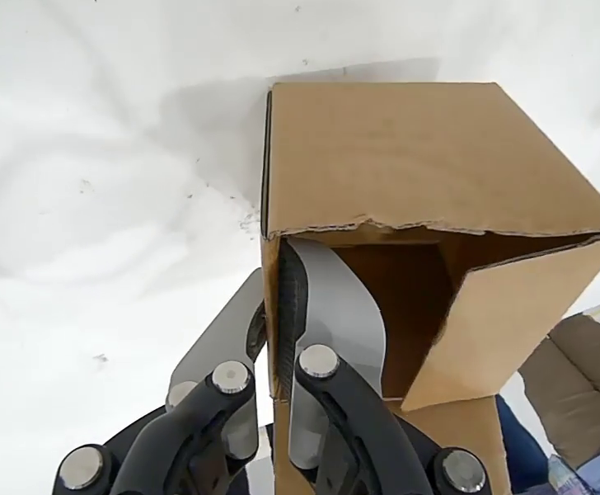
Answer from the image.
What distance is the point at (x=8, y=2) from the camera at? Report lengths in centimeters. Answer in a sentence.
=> The point at (x=8, y=2) sits 10.3 cm from the camera.
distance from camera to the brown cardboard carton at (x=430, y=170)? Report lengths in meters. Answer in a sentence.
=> The brown cardboard carton at (x=430, y=170) sits 0.101 m from the camera.
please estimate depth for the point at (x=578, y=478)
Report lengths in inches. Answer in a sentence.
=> The point at (x=578, y=478) is at a depth of 39.5 in.
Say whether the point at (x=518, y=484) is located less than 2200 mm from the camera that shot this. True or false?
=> true
